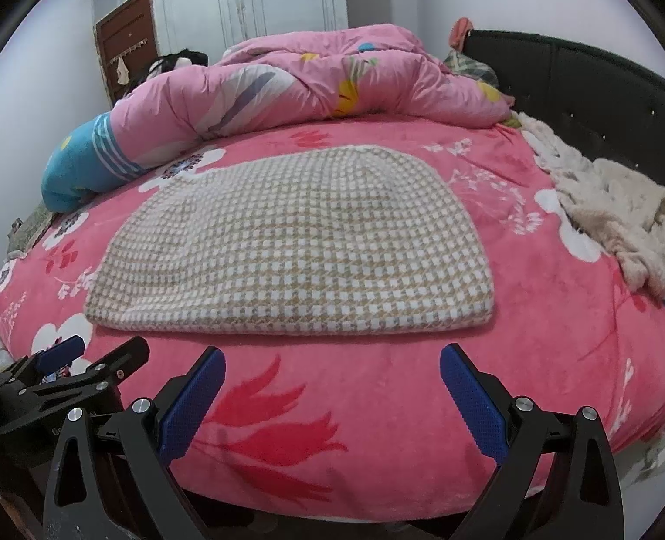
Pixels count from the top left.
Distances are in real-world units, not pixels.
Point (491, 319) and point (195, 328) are 273 millimeters apart.
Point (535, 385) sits 162 millimeters from the camera.
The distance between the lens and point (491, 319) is 214 millimeters.
